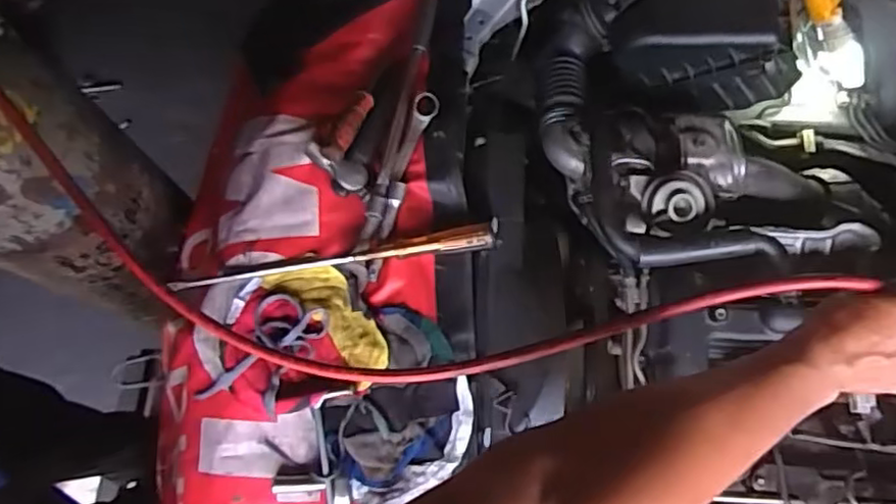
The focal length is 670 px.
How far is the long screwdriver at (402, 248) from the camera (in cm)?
78.2
